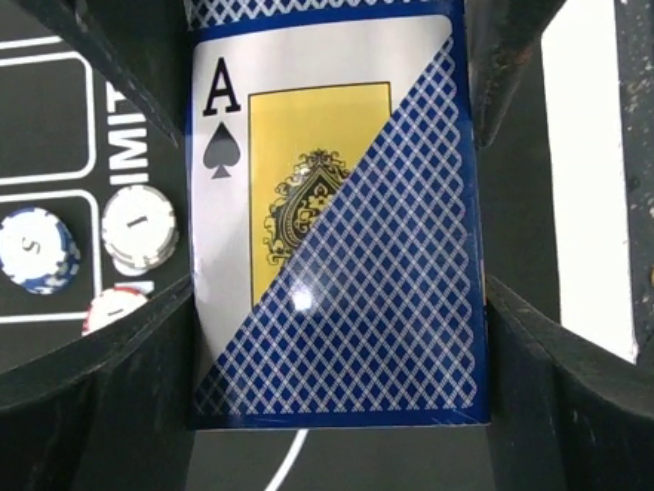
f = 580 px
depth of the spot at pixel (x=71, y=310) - 13in
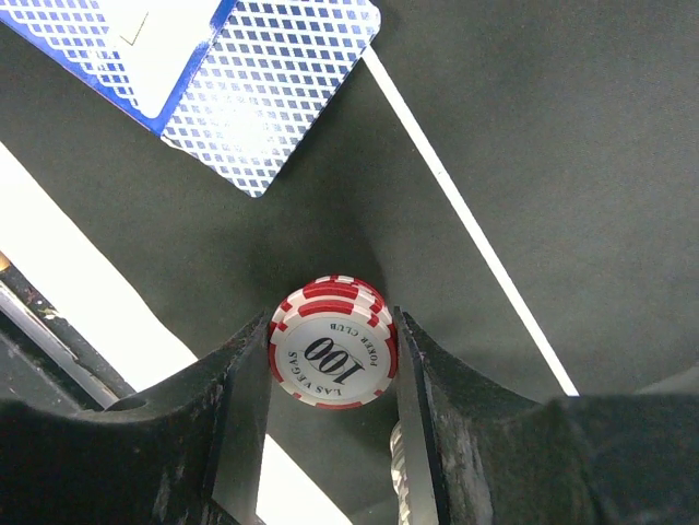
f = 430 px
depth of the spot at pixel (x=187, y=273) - 6in
